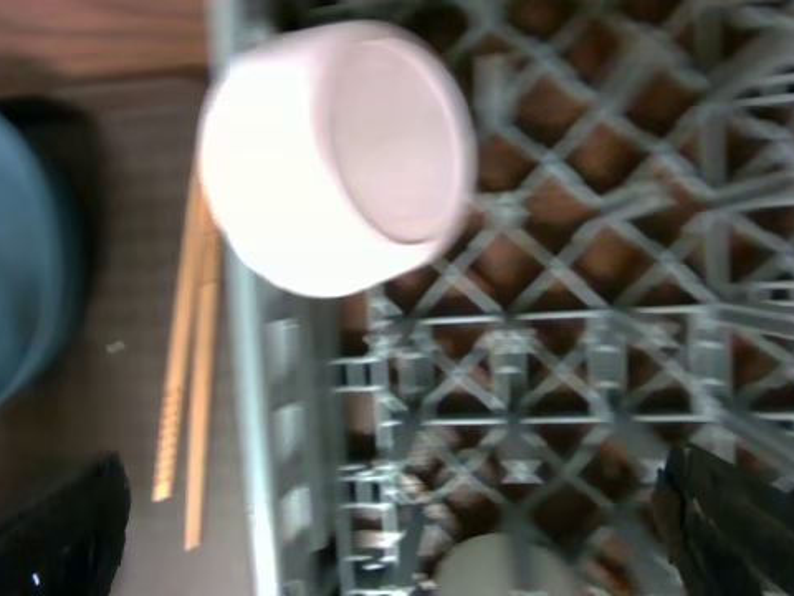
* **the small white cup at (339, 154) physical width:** 11.6 cm
